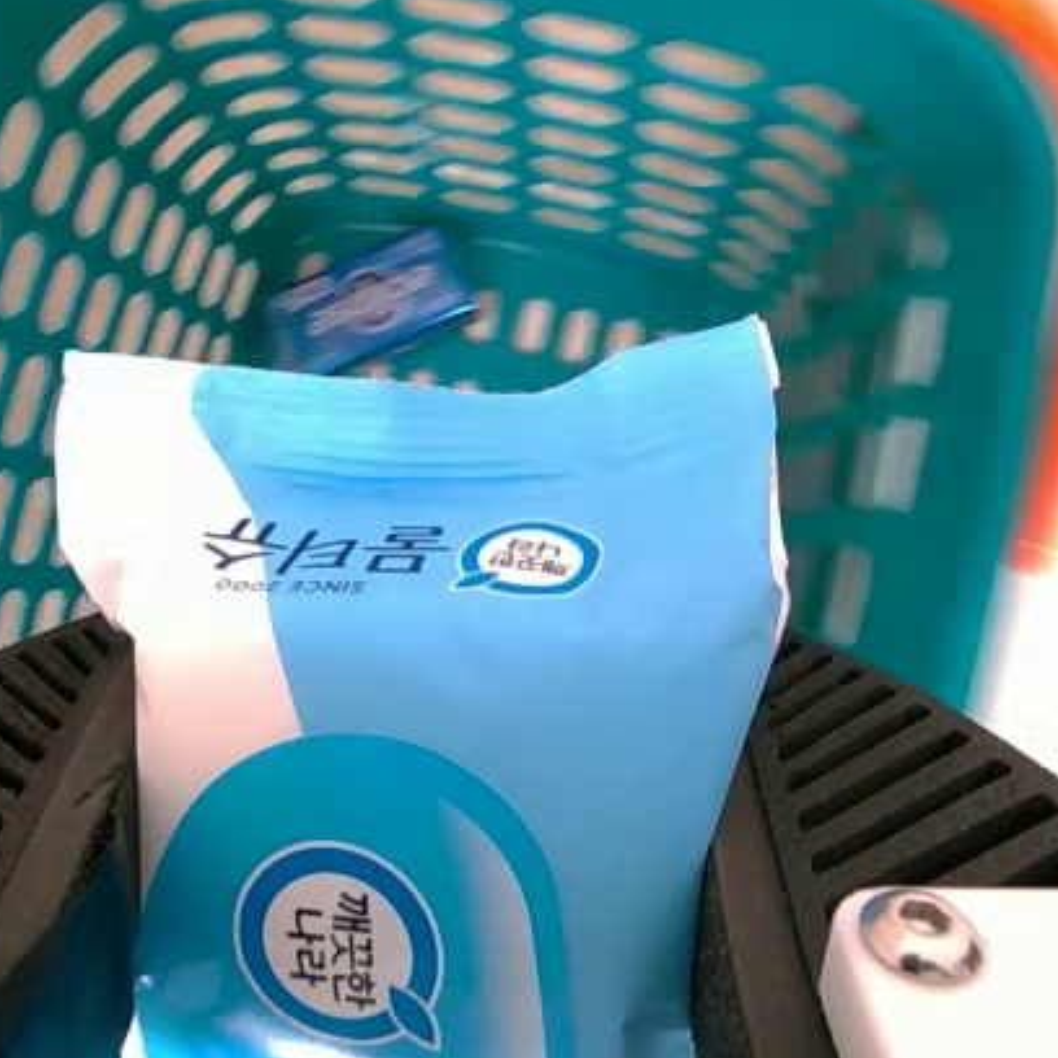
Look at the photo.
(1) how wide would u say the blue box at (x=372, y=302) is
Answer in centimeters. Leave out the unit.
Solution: 4.0
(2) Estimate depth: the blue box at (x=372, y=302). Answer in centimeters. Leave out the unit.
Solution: 38.1
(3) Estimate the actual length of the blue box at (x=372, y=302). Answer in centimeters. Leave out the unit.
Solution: 7.8
